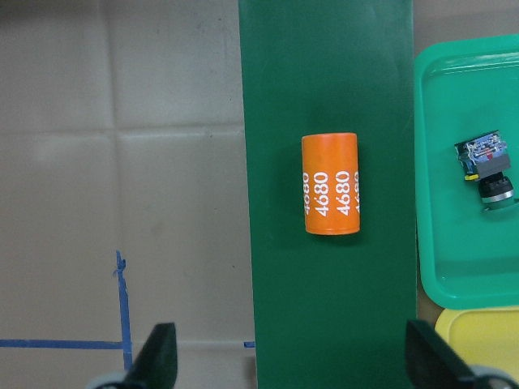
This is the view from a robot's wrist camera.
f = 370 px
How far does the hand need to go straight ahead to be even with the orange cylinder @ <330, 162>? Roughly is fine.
Roughly 15 cm.
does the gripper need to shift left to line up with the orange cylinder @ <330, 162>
No
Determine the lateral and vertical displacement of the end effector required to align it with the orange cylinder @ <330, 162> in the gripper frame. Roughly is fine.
Right 4 cm, then up 7 cm.
